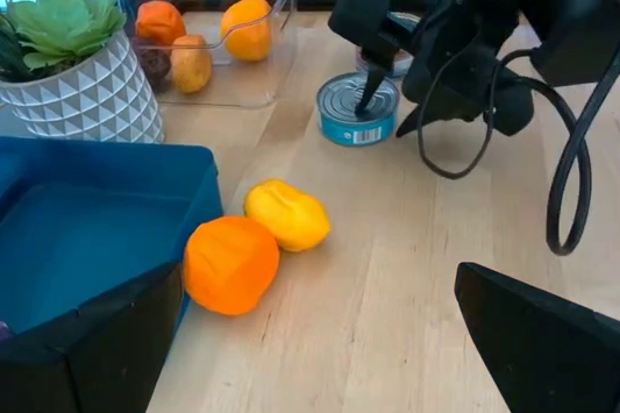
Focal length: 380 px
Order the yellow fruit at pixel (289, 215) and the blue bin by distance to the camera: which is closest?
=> the yellow fruit
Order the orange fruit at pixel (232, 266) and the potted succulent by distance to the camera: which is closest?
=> the orange fruit
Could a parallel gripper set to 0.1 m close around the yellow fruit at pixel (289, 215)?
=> yes
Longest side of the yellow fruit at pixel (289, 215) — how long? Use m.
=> about 0.076 m
